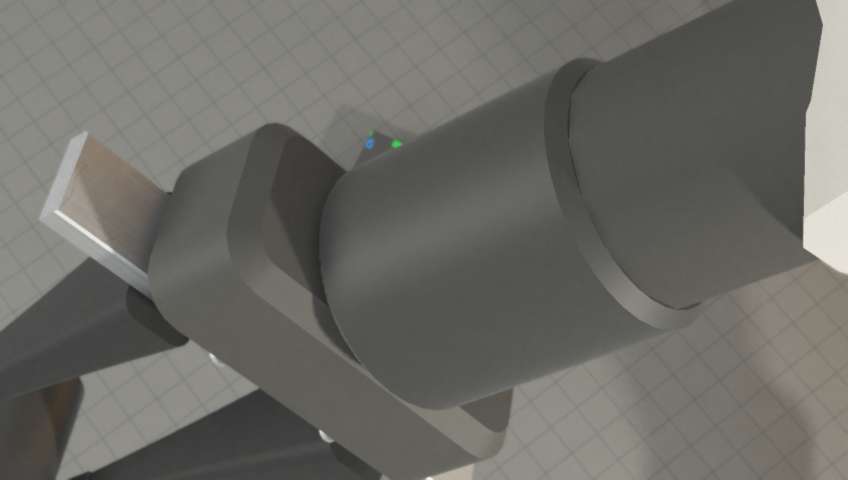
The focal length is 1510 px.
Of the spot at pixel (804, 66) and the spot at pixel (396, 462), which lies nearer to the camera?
The spot at pixel (804, 66)
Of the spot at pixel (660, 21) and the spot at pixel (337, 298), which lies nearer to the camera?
The spot at pixel (337, 298)
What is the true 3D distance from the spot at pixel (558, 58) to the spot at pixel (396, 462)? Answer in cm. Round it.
53 cm
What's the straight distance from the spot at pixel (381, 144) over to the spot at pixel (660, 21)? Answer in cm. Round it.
18 cm
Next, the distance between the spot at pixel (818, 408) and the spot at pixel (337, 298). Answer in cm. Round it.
53 cm
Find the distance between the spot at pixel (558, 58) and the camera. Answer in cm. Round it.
84 cm
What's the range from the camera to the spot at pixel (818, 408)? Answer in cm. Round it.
78 cm
